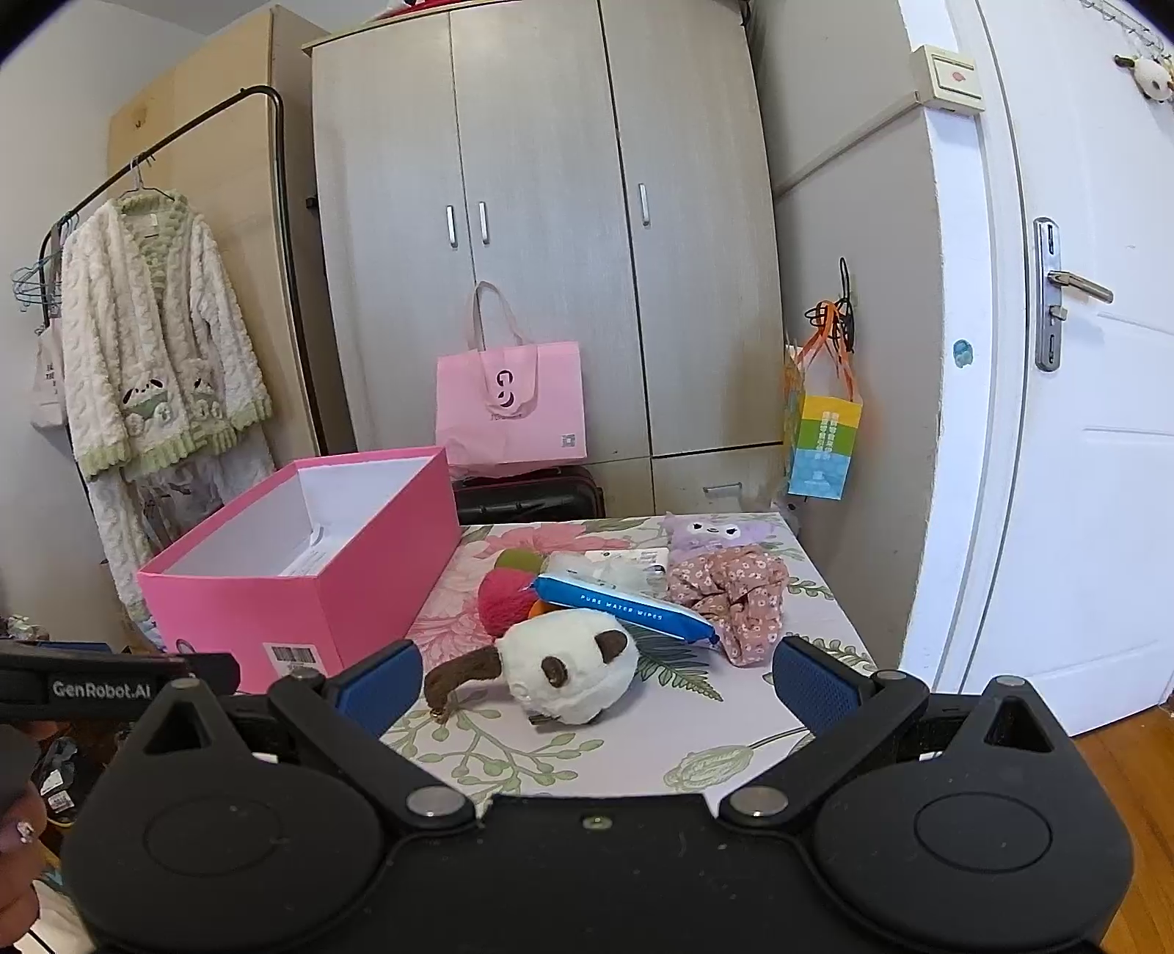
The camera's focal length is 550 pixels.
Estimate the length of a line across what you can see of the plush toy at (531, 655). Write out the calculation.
Physical span ~ 5.7 cm
Edges: (530, 712), (533, 618)
Span in pixels = sqrt((533 - 530)**2 + (712 - 618)**2) = 94 px
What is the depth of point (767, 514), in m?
0.609
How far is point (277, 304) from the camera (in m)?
1.162
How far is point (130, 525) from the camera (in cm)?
85.5
